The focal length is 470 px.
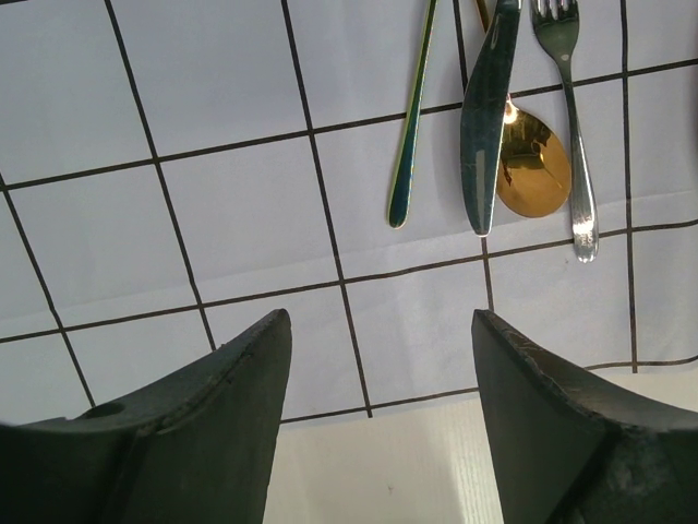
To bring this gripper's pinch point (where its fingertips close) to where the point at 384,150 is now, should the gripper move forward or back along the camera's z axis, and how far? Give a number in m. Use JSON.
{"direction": "forward", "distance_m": 0.095}

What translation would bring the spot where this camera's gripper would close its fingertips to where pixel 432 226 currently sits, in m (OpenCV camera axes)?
(0.036, -0.038, 0.106)

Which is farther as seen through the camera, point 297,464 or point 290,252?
point 297,464

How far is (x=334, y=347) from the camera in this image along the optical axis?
27.9 centimetres

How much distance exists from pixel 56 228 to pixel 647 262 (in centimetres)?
33.0

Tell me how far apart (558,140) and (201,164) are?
186 millimetres

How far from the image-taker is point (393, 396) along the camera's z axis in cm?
28.8

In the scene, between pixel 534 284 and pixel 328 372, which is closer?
pixel 534 284

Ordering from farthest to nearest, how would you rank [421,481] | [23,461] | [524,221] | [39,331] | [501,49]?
[421,481] → [39,331] → [524,221] → [501,49] → [23,461]

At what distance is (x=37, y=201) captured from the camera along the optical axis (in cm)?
26.1

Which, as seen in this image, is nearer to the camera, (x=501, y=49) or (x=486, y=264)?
(x=501, y=49)

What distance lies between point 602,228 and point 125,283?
0.269 m

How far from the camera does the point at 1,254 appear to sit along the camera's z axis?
0.271m

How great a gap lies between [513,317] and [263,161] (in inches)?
6.53

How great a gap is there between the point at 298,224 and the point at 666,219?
8.08 inches

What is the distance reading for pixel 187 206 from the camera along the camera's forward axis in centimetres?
25.8

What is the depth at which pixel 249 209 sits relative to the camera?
257 millimetres

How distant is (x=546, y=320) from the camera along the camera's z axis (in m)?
0.268

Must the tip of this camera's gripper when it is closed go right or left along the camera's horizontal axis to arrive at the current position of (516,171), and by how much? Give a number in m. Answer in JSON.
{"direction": "right", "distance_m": 0.073}

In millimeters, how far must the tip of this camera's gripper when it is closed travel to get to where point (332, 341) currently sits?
134

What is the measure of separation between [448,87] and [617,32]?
88 millimetres

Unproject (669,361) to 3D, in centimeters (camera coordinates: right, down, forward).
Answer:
(19.8, 6.2, 27.2)

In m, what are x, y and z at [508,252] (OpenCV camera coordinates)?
(0.090, -0.005, 0.258)

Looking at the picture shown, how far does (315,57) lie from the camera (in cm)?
23.3

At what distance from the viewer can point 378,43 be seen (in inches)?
9.04

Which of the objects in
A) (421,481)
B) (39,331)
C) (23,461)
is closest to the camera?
(23,461)

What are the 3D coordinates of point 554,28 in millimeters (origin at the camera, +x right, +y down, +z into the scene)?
(101, -115, 222)
